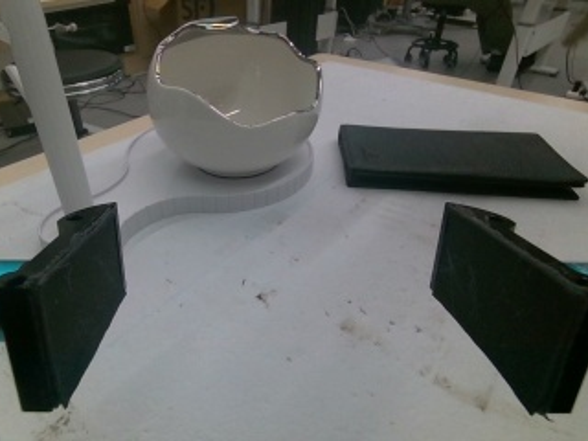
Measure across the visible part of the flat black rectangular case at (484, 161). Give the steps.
Real size ~ 18.9 cm
Opposite edges: (343, 155), (572, 166)
Size in the image = sqrt((572 - 343)**2 + (166 - 155)**2) = 229 px
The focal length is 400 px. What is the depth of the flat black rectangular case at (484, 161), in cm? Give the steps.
Distance = focal length * real size / size in the image = 400 * 18.9 / 229 = 33.0 cm
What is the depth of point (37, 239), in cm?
28.0
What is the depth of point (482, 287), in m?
0.085
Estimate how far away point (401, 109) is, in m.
0.483
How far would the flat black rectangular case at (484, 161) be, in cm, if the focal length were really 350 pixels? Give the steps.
Distance = focal length * real size / size in the image = 350 * 18.9 / 229 = 28.9 cm
